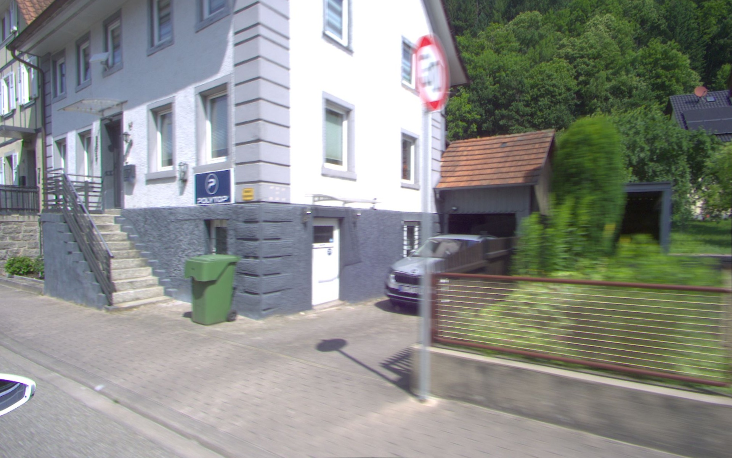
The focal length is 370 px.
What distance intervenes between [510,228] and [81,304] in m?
14.8

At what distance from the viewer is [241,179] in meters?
6.71

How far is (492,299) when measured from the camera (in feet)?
16.3

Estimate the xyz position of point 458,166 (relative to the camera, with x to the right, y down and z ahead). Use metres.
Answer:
(3.16, -2.30, 12.88)

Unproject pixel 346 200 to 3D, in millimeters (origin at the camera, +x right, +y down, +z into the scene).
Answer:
(-426, -725, 8046)

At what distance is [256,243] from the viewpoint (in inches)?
252

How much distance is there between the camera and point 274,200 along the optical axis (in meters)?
6.67

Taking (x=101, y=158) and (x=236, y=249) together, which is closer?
(x=236, y=249)

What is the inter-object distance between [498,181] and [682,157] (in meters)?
18.1

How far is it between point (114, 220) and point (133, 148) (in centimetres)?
175

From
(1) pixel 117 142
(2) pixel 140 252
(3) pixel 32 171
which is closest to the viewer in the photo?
(2) pixel 140 252

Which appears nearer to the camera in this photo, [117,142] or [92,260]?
[92,260]

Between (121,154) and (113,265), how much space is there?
11.5 ft

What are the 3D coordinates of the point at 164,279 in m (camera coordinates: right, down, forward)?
(-4.34, 0.91, 8.04)

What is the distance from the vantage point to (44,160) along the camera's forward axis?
12496mm

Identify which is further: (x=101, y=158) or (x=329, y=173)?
(x=101, y=158)

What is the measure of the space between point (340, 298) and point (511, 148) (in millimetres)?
8024

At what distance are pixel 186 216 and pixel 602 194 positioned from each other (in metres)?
7.21

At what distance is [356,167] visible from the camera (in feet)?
28.3

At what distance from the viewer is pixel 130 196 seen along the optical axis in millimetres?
9112

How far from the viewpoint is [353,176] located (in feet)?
28.0

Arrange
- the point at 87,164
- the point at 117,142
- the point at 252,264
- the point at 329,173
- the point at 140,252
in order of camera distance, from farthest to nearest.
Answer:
the point at 87,164, the point at 117,142, the point at 140,252, the point at 329,173, the point at 252,264

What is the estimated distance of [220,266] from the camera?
597cm
